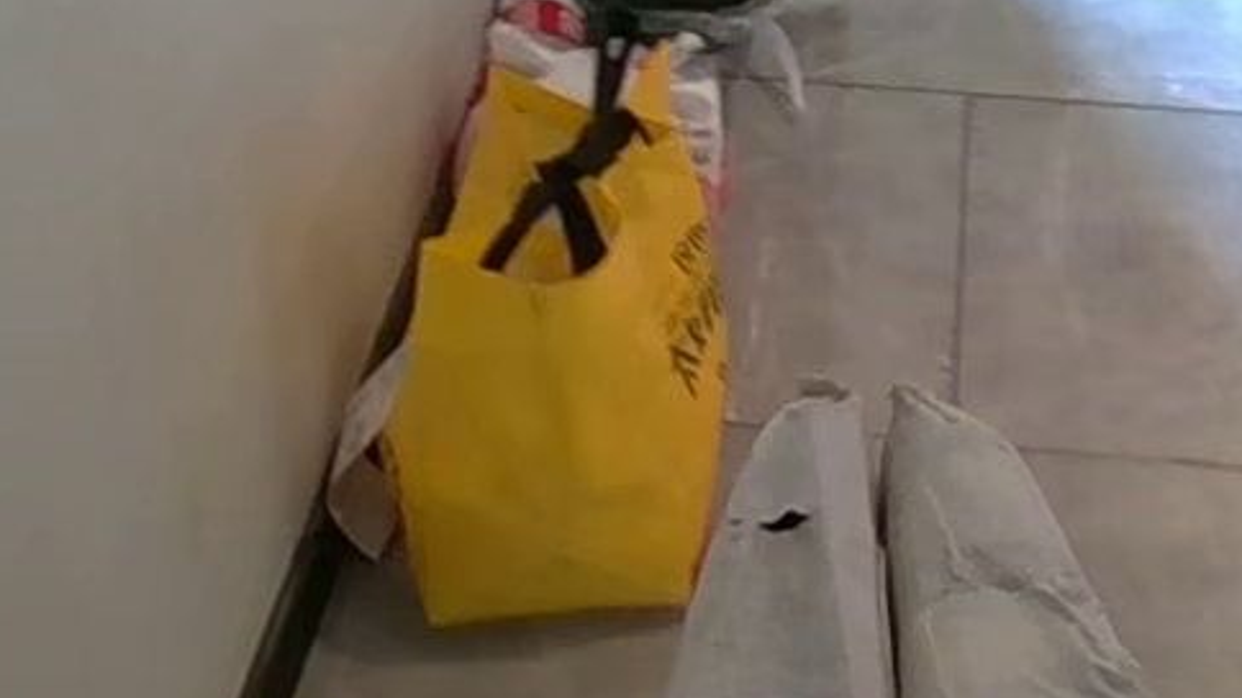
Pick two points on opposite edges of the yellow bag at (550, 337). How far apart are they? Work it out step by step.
Actual size ≈ 30.5 cm
Opposite edges: (528, 81), (574, 608)
Size in pixels = √((574 − 528)² + (608 − 81)²) = 529 px
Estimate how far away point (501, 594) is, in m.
0.947
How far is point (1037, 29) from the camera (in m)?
1.458
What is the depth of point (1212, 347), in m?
1.166
